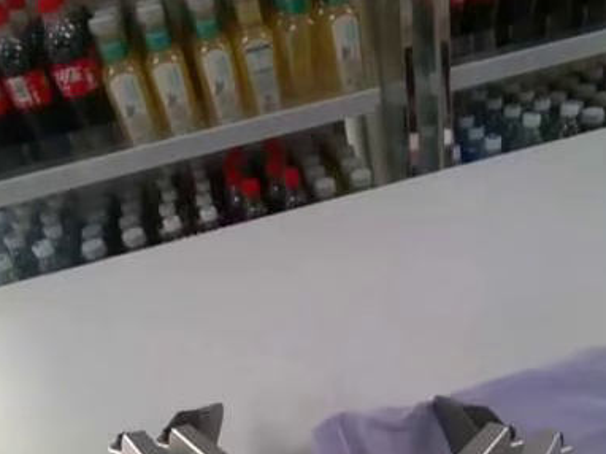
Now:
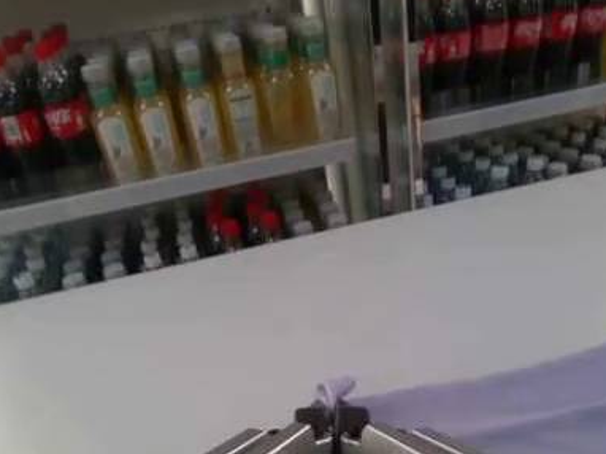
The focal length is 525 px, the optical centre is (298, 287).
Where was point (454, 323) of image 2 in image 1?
[521, 289]
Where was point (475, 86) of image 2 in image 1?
[507, 26]
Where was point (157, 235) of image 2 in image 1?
[175, 197]
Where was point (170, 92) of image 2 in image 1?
[183, 45]
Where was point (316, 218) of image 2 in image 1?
[338, 173]
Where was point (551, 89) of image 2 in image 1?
[587, 28]
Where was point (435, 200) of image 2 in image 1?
[463, 152]
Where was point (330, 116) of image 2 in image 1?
[353, 65]
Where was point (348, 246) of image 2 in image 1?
[392, 206]
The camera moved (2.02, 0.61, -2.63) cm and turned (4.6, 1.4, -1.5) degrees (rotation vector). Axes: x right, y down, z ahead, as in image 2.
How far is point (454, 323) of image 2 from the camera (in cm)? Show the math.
Same point in image 1: (521, 289)
Lens distortion: small
With the camera's turn undone = (521, 289) rotated by (-4.6, -1.4, 1.5) degrees = (506, 337)
Parallax in x = 506 - 454 = 52 px
Pixels from centre = 506 - 298 = 208 px
Depth = (focal length * move right - pixels from centre * move ahead) / parallax = (525 * 2.02 - 208 * (-2.63)) / 52 = (1060.5 - (-547.04)) / 52 = 1607.54 / 52 = 30.9 cm
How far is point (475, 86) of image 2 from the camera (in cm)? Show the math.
Same point in image 1: (507, 26)
Lens distortion: small
With the camera's turn undone = (507, 26) rotated by (-4.6, -1.4, 1.5) degrees = (491, 84)
Parallax in x = 491 - 475 = 16 px
Pixels from centre = 491 - 298 = 193 px
Depth = (focal length * move right - pixels from centre * move ahead) / parallax = (525 * 2.02 - 193 * (-2.63)) / 16 = (1060.5 - (-507.59)) / 16 = 1568.09 / 16 = 98.0 cm
